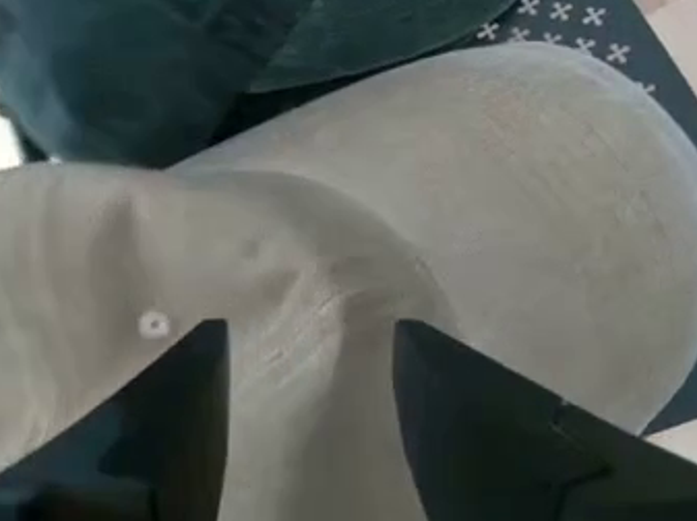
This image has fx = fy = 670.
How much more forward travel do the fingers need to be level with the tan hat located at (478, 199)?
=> 6.5 cm.
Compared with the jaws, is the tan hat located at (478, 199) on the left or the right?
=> Right.
